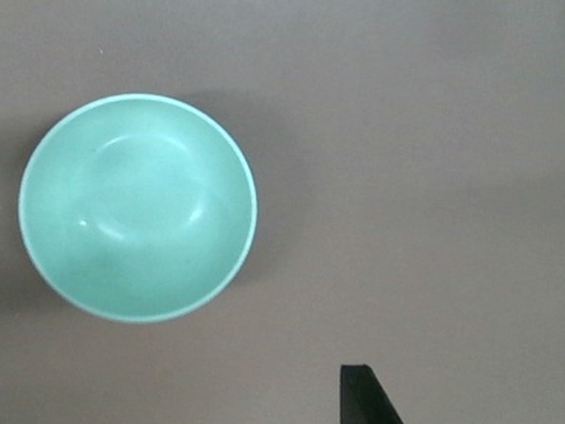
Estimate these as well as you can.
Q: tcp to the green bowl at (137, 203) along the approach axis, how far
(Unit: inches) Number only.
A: 8.1
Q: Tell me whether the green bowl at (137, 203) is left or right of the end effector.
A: left
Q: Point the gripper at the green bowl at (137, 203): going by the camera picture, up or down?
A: up
